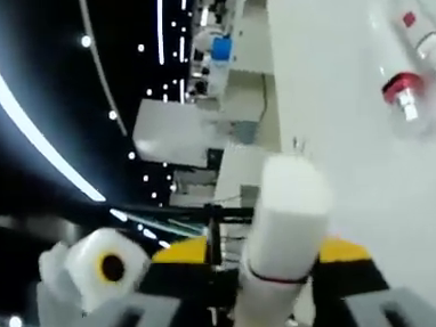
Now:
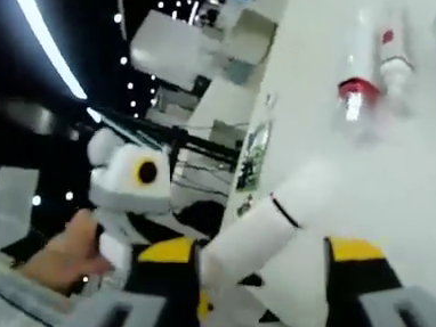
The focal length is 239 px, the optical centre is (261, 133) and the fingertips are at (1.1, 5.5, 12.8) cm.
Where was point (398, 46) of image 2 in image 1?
[424, 22]
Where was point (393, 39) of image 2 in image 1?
[415, 19]
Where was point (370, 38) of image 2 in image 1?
[391, 29]
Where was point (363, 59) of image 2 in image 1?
[396, 53]
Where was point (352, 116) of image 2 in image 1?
[412, 115]
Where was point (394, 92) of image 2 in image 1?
out of view
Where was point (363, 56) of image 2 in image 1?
[394, 50]
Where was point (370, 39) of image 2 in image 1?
[392, 31]
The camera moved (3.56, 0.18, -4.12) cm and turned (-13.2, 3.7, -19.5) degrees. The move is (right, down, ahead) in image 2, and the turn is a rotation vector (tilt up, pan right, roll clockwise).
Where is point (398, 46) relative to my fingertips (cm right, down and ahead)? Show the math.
Same point in image 1: (424, 22)
Lens distortion: too large to triangulate
Depth ~ 18.8 cm
Right of the camera ~ 13.0 cm
Down from the camera ~ -8.3 cm
From the fingertips = (right, down, depth) - fingertips = (13.0, -8.3, 18.8) - (1.1, 5.5, 12.8) = (11.9, -13.8, 6.0) cm
Between the fingers? no
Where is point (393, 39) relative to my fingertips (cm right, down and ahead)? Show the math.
Same point in image 1: (415, 19)
Lens distortion: too large to triangulate
Depth ~ 19.4 cm
Right of the camera ~ 12.8 cm
Down from the camera ~ -9.2 cm
From the fingertips = (right, down, depth) - fingertips = (12.8, -9.2, 19.4) - (1.1, 5.5, 12.8) = (11.7, -14.7, 6.6) cm
Between the fingers? no
